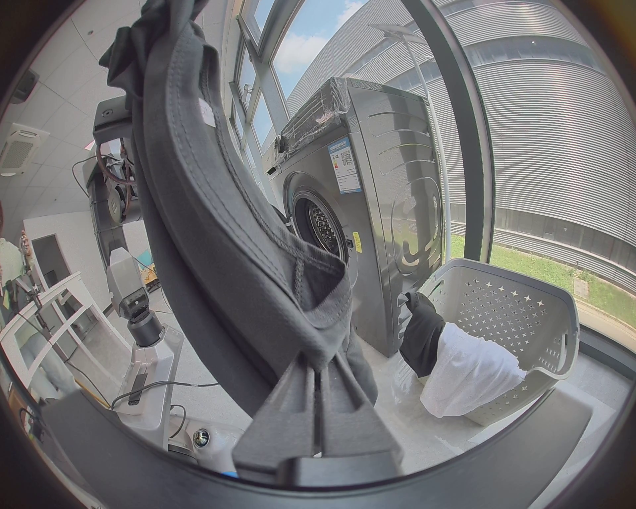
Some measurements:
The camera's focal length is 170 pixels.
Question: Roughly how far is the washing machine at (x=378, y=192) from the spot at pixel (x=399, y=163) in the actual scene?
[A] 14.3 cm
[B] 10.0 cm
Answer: B

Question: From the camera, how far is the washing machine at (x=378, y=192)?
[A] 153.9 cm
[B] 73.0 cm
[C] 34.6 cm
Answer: C

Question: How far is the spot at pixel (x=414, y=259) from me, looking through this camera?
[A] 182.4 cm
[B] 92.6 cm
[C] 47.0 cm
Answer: C

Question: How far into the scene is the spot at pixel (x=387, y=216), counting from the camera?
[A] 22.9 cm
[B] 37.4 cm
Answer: B

